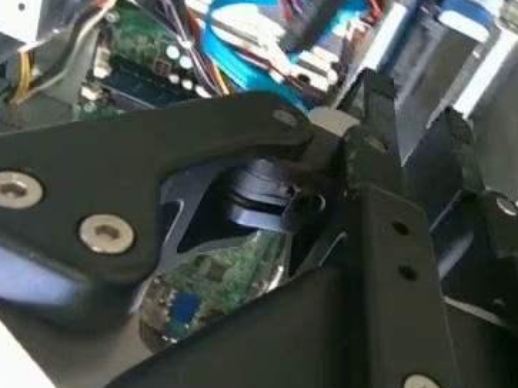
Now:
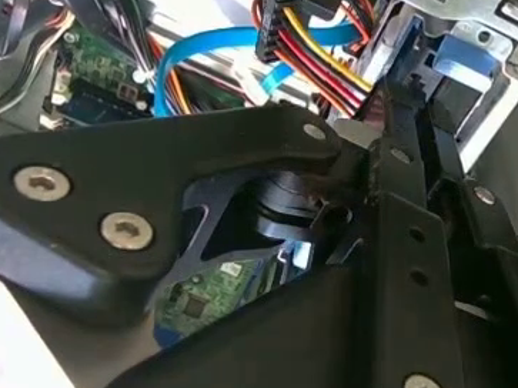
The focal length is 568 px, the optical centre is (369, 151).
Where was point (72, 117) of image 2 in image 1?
[113, 88]
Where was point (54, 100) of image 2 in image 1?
[96, 73]
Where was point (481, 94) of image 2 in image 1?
[478, 43]
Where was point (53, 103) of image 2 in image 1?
[95, 76]
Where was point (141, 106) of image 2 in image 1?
[174, 79]
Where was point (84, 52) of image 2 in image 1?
[123, 31]
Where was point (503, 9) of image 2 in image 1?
out of view
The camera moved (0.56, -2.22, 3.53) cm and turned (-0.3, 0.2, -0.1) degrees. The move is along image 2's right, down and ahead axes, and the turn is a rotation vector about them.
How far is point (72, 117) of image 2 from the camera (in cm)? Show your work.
In image 1: (113, 88)
Lens distortion: small
With the camera's turn undone = (113, 88) rotated by (0.3, -0.2, 0.1) degrees = (111, 84)
Parallax in x = 111 − 72 = 39 px
Pixels from centre = 111 − 369 = -258 px
Depth = (focal length × move right − pixels from centre × move ahead) / parallax = (568 × 0.56 − (-258) × 3.53) / 39 = (318.08 − (-910.74)) / 39 = 1228.82 / 39 = 31.5 cm
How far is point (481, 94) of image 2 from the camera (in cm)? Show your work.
In image 1: (478, 43)
Lens distortion: small
With the camera's turn undone = (478, 43) rotated by (0.3, -0.2, 0.1) degrees = (476, 40)
Parallax in y = 40 − 94 = -54 px
Pixels from centre = 40 − 151 = -111 px
Depth = (focal length × move down − pixels from centre × move ahead) / parallax = (568 × (-2.22) − (-111) × 3.53) / (-54) = (-1260.96 − (-391.83)) / (-54) = -869.13 / (-54) = 16.1 cm
